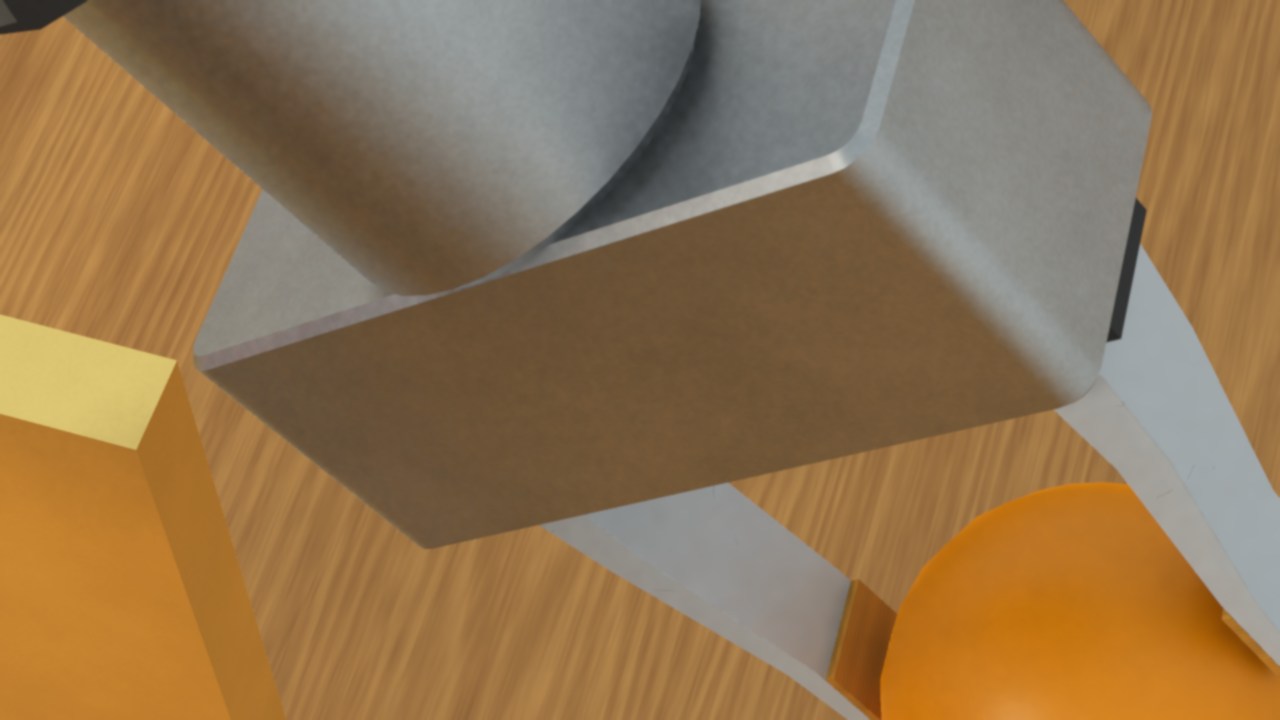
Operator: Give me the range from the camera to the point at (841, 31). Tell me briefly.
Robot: The z-distance from the camera to the point at (841, 31) is 33.2 cm.
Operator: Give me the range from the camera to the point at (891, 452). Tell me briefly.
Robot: The z-distance from the camera to the point at (891, 452) is 163.8 cm.
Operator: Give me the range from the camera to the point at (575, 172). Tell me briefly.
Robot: The z-distance from the camera to the point at (575, 172) is 34.0 cm.
